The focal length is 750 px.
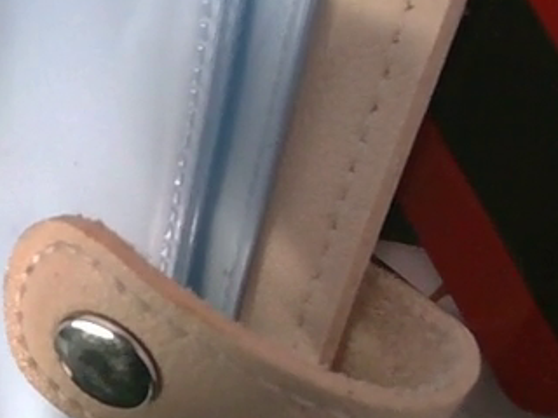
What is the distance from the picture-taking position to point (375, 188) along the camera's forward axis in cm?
6.9

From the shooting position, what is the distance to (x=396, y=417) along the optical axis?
0.218 ft

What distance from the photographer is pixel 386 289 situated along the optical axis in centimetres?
7.7

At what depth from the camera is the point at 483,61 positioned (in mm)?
66

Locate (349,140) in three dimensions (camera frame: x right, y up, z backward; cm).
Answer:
(0.6, 0.6, -6.9)

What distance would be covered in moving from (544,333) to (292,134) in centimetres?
2.7

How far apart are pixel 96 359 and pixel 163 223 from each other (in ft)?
0.058

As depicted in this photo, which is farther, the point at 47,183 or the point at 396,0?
the point at 47,183

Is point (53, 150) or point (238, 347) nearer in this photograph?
point (238, 347)

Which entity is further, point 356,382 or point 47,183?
point 47,183

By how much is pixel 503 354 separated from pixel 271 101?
0.031m

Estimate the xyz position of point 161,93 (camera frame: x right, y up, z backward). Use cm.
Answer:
(-1.2, 1.2, -7.5)

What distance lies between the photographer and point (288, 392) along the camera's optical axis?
65 mm

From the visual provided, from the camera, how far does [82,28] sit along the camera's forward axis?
79 millimetres

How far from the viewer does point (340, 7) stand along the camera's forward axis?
0.215ft

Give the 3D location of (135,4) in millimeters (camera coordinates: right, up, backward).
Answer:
(-15, 21, -74)

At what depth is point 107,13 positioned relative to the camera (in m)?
0.076

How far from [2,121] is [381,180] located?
0.049 meters

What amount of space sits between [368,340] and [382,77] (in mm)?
27

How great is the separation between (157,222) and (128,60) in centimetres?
1.7

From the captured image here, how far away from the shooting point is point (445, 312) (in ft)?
0.244
